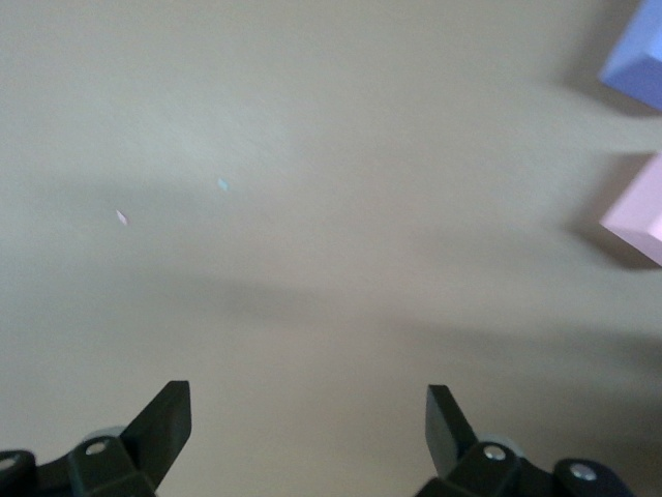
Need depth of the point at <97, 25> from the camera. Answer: Roughly 33.0 cm.
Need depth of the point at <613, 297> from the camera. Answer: Roughly 30.3 cm.
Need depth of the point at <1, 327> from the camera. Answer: Roughly 38.9 cm.
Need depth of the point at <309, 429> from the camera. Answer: Roughly 35.7 cm.
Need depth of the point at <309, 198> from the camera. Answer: Roughly 32.6 cm.
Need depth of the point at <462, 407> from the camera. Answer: Roughly 33.3 cm.
